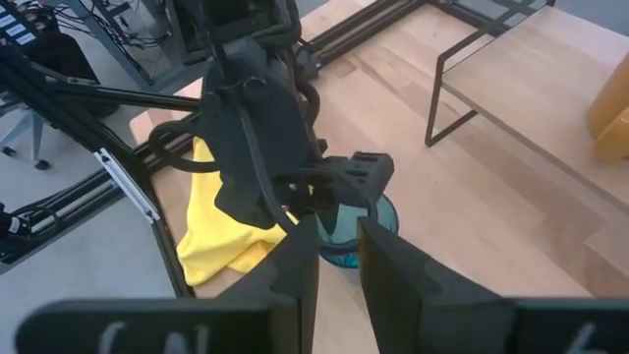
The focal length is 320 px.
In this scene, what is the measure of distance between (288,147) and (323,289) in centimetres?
29.5

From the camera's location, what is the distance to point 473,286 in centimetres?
6.1

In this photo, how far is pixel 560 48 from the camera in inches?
15.19

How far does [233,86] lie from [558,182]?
1.602ft

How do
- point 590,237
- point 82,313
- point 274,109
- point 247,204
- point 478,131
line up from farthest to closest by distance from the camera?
point 478,131
point 590,237
point 247,204
point 274,109
point 82,313

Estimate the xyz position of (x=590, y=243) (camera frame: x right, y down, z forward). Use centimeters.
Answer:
(35.5, 8.6, 40.2)

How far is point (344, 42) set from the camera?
69.1 cm

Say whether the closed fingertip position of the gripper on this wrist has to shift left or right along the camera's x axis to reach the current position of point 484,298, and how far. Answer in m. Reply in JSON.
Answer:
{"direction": "right", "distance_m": 0.021}

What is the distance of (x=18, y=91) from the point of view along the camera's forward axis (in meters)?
0.41

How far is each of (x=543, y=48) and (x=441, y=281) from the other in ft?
1.50

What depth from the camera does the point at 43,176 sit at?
198.7 centimetres

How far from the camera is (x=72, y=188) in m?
0.63

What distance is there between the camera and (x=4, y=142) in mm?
2130

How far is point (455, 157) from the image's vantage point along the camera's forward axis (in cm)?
50.7

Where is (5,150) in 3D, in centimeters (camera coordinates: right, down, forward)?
(-212.4, -17.3, 215.6)

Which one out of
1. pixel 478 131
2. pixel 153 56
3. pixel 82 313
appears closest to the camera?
pixel 82 313

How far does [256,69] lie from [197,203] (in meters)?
0.40

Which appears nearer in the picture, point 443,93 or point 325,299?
point 325,299

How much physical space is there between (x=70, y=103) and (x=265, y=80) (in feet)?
1.48

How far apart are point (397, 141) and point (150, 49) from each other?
7.363 ft

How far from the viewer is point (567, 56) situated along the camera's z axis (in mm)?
377

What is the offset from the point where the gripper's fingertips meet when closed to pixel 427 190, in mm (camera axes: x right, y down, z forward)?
(164, 3, 378)

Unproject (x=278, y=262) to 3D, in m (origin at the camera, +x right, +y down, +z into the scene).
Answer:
(-0.008, 0.019, 0.070)

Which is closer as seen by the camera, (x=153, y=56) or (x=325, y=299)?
(x=325, y=299)

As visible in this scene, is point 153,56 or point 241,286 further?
point 153,56

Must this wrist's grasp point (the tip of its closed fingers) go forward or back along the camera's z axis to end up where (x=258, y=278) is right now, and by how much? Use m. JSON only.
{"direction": "back", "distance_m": 0.046}

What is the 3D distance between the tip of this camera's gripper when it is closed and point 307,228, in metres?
0.02
